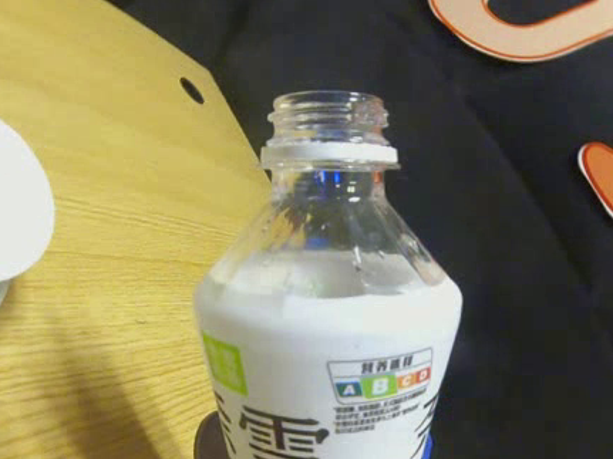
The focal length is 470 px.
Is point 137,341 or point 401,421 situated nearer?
point 401,421

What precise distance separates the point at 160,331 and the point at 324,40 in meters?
0.571

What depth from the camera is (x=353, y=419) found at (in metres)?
0.074

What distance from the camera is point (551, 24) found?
1.690 feet

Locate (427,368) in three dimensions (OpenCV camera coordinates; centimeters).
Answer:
(2.3, 2.9, 7.9)

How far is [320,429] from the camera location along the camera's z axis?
0.242 ft

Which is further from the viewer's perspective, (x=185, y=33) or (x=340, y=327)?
(x=185, y=33)

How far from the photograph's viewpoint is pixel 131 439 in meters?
0.197

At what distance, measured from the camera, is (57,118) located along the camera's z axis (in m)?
0.328

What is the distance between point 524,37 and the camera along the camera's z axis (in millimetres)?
530

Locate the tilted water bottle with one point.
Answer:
(327, 380)

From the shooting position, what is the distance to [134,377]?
0.231 m

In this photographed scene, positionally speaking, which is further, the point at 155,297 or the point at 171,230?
the point at 171,230

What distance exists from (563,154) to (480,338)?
27.6cm

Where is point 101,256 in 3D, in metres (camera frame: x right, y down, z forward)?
(-0.133, 0.016, 0.277)

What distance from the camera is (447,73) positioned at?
571 millimetres

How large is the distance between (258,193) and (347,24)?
0.337m

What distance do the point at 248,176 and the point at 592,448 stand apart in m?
0.584
